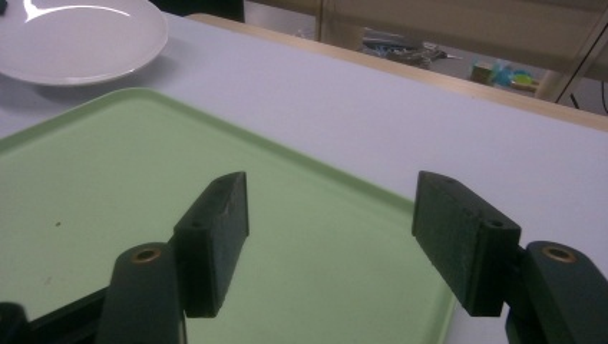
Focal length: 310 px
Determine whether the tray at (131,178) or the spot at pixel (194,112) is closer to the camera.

tray at (131,178)

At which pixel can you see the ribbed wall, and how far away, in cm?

not in view

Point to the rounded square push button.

not in frame

